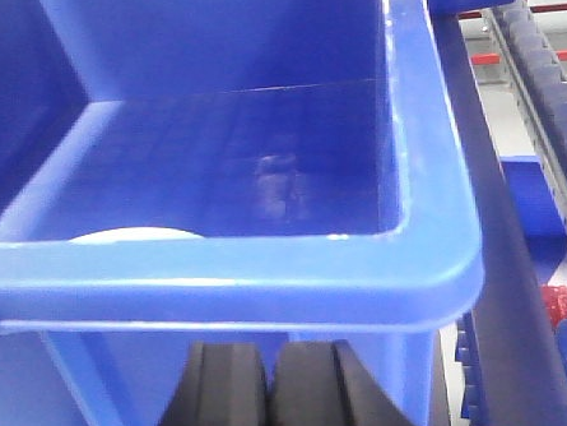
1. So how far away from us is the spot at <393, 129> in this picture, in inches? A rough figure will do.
7 inches
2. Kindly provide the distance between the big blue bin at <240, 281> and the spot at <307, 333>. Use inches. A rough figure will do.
1 inch
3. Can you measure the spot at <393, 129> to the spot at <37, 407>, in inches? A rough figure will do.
5 inches
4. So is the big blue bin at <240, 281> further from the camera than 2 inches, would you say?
Yes
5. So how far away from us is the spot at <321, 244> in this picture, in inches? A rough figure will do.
5 inches
